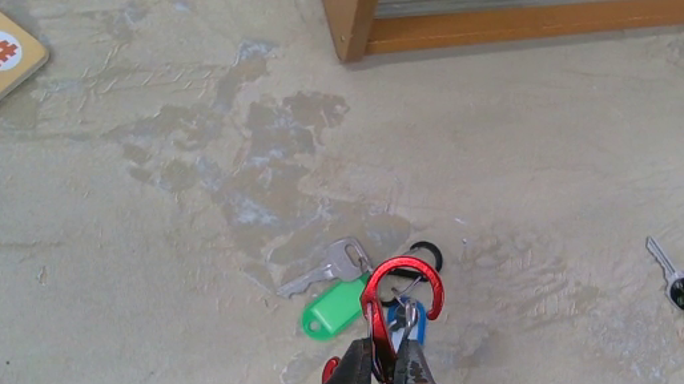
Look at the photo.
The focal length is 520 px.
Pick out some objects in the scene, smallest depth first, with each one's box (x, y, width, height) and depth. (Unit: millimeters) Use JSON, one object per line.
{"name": "green key tag", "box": [301, 274, 68, 67], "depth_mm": 285}
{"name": "silver key", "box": [277, 238, 94, 60], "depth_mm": 292}

